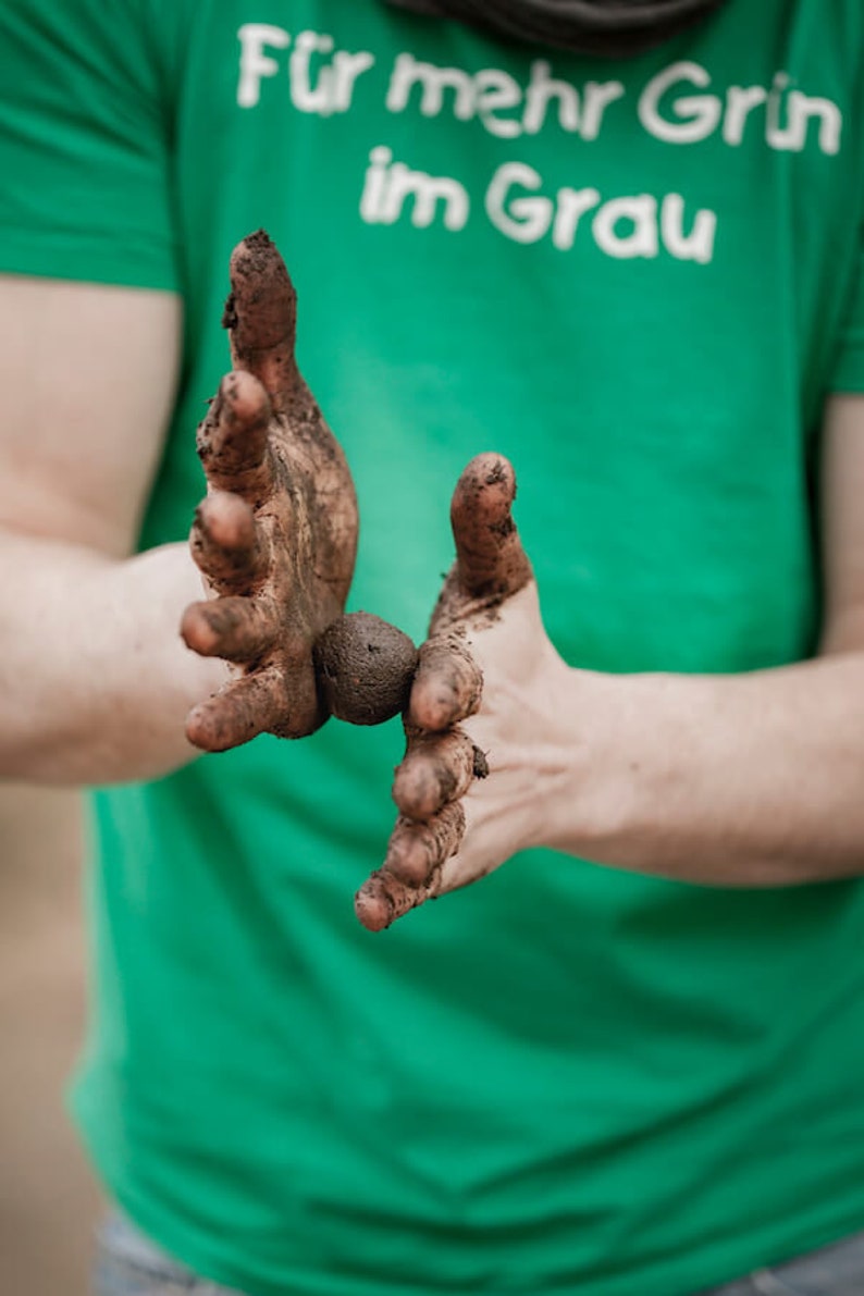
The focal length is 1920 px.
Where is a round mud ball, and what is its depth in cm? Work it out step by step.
Location: (365, 669)
Opposite edges: (355, 612), (373, 724)
Size in pixels = sqrt((373 - 355)^2 + (724 - 612)^2) = 113 px
True size ≈ 3.5 cm
Depth = focal length * true size / size in pixels = 1920 * 3.5 / 113 = 59.5 cm
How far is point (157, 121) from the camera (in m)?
0.739
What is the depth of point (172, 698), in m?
0.692
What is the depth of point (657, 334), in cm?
77.8
